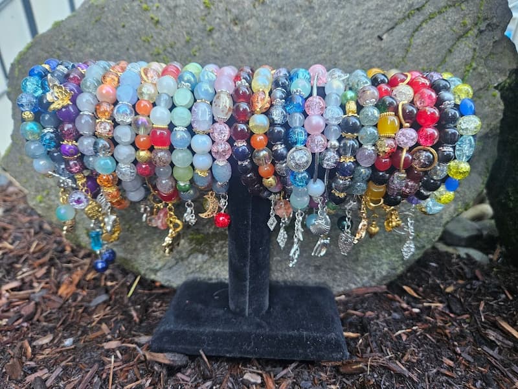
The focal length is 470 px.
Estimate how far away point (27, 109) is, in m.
0.29
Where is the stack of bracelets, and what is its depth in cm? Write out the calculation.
Position in the image: (252, 129)
Edges: (22, 136), (472, 152)
Size in pixels = √((472 − 22)² + (152 − 136)²) = 450 px
Physical size ≈ 27.2 cm
Distance = focal length × physical size ÷ size in pixels = 470 × 27.2 ÷ 450 = 28.4 cm
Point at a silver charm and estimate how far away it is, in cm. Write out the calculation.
Position in the image: (296, 238)
Edges: (292, 266), (300, 210)
Size in pixels = √((300 − 292)² + (266 − 210)²) = 57 px
Physical size ≈ 3.9 cm
Distance = focal length × physical size ÷ size in pixels = 470 × 3.9 ÷ 57 = 32.2 cm
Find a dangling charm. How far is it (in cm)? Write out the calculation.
Position in the image: (321, 229)
Edges: (320, 256), (322, 197)
Size in pixels = √((322 − 320)² + (256 − 197)²) = 59 px
Physical size ≈ 3.9 cm
Distance = focal length × physical size ÷ size in pixels = 470 × 3.9 ÷ 59 = 31.1 cm
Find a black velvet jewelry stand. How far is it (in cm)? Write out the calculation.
Position in the image: (252, 303)
Edges: (188, 281), (345, 345)
Size in pixels = √((345 − 188)² + (345 − 281)²) = 170 px
Physical size ≈ 12.3 cm
Distance = focal length × physical size ÷ size in pixels = 470 × 12.3 ÷ 170 = 34.0 cm
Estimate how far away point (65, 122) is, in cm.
28.6
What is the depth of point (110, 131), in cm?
28.5
